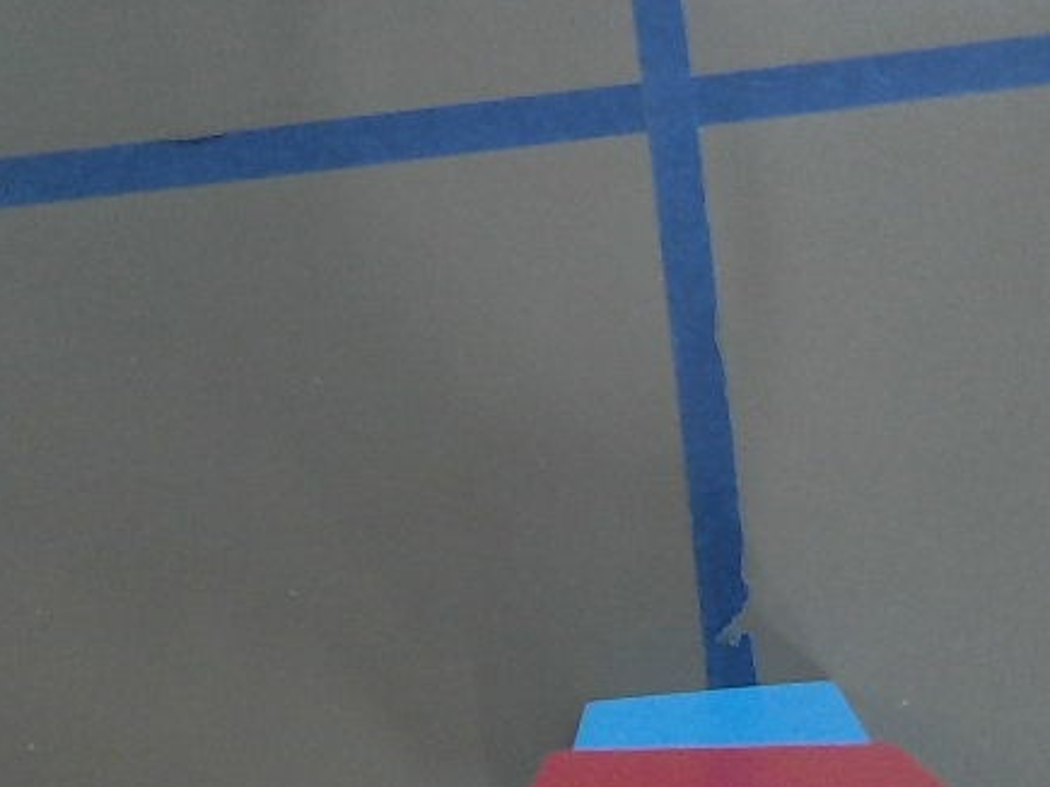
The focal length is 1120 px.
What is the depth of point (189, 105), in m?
0.224
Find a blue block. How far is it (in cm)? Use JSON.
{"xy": [628, 725], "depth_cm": 20.1}
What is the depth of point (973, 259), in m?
0.219
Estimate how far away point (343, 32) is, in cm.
22.4
